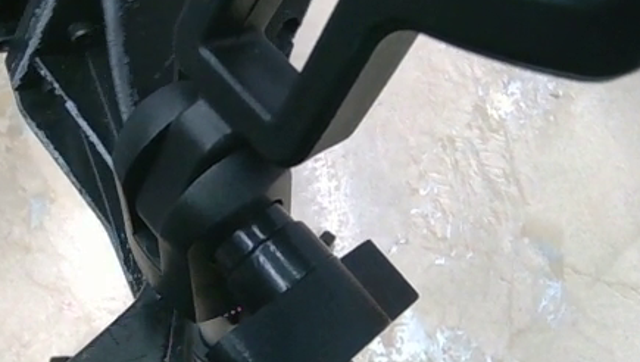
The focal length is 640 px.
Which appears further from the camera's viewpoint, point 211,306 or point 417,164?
point 417,164

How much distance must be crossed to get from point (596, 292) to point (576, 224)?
0.120 feet

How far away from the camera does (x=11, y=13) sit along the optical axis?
0.535ft

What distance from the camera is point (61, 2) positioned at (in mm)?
144

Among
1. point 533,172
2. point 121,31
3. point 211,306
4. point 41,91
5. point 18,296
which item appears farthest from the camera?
point 533,172

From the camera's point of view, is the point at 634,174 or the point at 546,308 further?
the point at 634,174

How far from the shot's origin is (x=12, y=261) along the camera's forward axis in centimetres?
34.7

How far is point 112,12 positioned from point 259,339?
0.267 feet

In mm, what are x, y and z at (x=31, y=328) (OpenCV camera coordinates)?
(-160, 82, 335)

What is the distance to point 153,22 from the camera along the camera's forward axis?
133 mm

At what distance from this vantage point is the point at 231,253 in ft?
0.29

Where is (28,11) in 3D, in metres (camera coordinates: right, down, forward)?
(-0.077, -0.045, 0.159)

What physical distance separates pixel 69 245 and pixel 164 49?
249 mm

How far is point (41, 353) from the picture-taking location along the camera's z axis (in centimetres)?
33.0

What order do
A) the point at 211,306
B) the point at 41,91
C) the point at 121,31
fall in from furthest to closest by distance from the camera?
1. the point at 41,91
2. the point at 121,31
3. the point at 211,306

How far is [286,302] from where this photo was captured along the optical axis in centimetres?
8.5

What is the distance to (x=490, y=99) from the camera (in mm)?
390

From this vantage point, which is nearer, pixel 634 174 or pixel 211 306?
pixel 211 306

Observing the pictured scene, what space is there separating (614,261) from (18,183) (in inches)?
13.22

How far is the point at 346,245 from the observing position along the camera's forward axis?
0.36 metres

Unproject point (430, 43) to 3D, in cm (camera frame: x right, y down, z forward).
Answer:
(6.5, -8.3, 40.2)

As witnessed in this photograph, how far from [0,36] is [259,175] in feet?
0.39
